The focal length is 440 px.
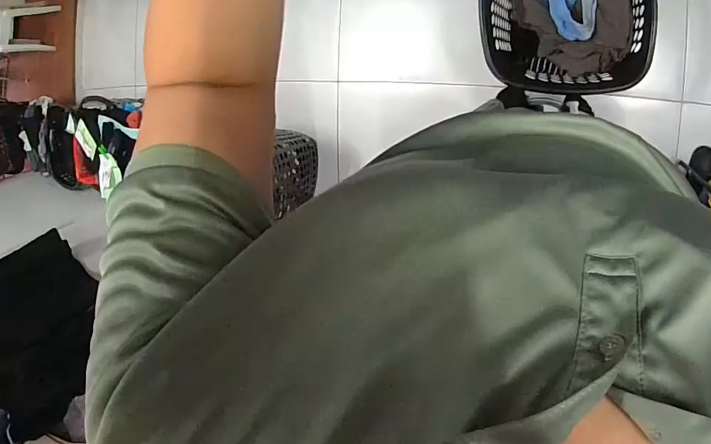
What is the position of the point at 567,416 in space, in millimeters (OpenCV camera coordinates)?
(70, 73, 132)

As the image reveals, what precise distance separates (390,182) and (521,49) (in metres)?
0.97

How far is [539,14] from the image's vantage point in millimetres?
884

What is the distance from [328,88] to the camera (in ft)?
4.99

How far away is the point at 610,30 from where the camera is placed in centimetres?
84.1

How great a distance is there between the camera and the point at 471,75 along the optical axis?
1343 mm

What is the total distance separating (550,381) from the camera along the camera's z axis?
0.518ft

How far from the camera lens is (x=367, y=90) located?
146.8cm

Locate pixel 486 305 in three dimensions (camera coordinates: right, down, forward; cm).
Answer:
(5.4, 3.6, 17.7)

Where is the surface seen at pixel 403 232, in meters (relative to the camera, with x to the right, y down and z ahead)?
(0.021, 0.005, 0.194)

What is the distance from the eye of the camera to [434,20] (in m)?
1.32

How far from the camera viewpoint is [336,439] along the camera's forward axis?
0.15 meters

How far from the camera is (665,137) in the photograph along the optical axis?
43.26 inches
